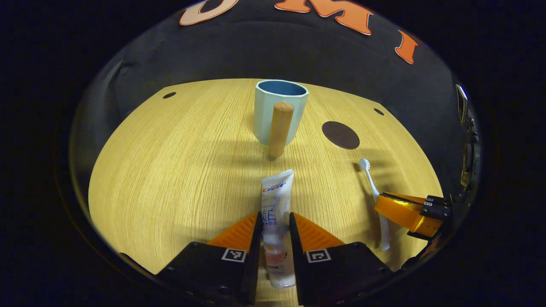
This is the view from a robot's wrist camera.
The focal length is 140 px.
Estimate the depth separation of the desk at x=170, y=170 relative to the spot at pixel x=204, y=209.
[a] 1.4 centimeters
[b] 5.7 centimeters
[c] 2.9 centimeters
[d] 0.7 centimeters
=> c
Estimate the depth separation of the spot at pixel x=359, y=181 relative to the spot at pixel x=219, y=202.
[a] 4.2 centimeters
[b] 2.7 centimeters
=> a
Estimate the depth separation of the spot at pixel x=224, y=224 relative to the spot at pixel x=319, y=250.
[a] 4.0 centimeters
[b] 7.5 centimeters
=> b
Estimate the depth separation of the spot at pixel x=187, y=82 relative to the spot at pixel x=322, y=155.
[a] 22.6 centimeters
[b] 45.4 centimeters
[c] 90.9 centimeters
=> a
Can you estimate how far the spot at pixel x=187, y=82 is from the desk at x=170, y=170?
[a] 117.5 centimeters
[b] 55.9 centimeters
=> b
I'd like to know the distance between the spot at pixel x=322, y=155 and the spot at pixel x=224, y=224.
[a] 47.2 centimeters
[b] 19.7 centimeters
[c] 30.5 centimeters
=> b
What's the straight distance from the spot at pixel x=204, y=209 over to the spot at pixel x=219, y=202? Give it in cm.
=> 2.4 centimeters
